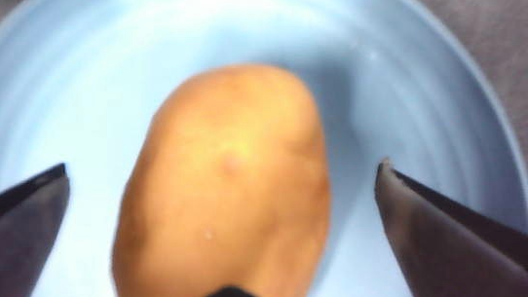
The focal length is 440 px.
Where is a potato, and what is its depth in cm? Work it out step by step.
Position in the image: (231, 180)
Edge pixels: (124, 194), (329, 194)
Apparent size = 329 - 124 = 205 px
True size ≈ 5.6 cm
Distance from the camera = focal length · true size / apparent size = 440 · 5.6 / 205 = 12.0 cm
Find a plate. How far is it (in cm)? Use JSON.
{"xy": [198, 4], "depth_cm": 17.0}
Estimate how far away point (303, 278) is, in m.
0.116
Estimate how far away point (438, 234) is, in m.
0.102
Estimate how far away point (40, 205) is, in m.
0.110
